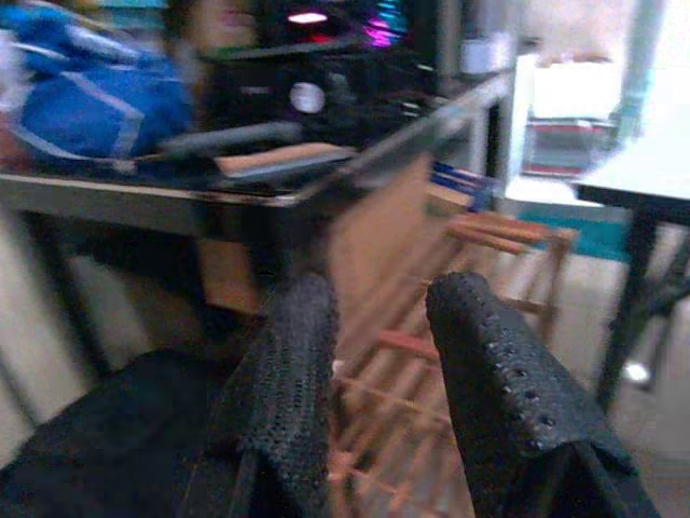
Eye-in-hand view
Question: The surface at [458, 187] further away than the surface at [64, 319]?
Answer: yes

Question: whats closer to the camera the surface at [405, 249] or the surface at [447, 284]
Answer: the surface at [447, 284]

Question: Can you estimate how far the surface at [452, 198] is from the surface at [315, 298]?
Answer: 1007 mm

